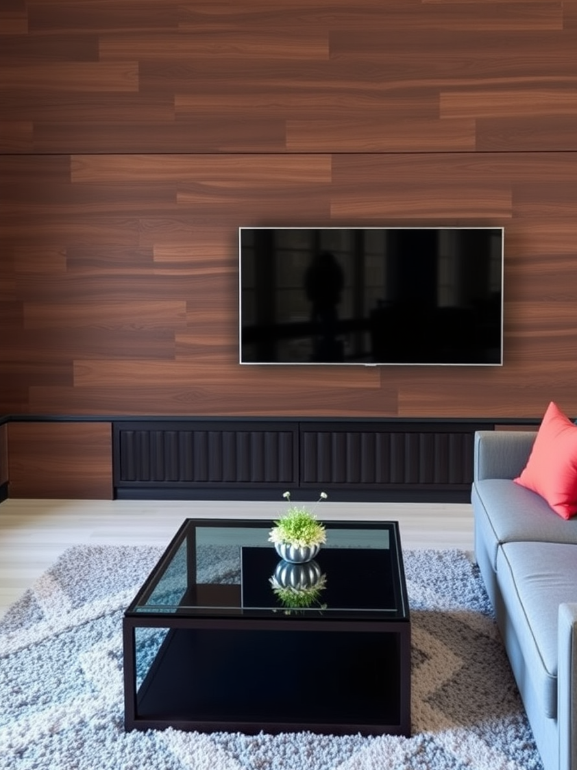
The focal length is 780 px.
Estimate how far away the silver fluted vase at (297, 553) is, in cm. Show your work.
Opposite edges: (274, 547), (320, 548)
Physical size ≈ 16.0 cm
Size in pixels = √((320 - 274)² + (548 - 547)²) = 46 px
Distance from the camera = focal length · physical size / size in pixels = 780 · 16.0 / 46 = 271.3 cm
